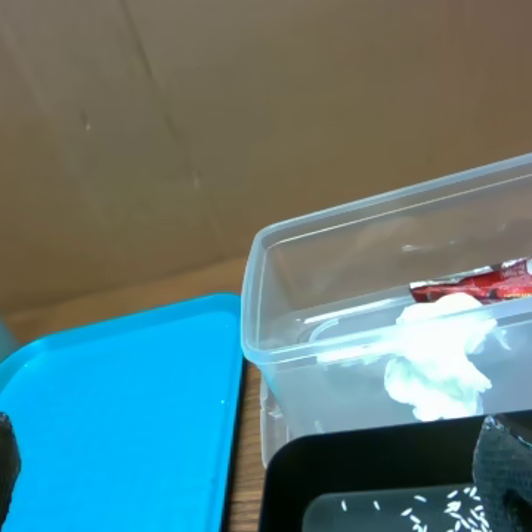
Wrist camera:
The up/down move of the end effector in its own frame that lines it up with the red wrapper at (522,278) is 8.8 cm down.
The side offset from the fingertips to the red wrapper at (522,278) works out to 20.7 cm to the right.
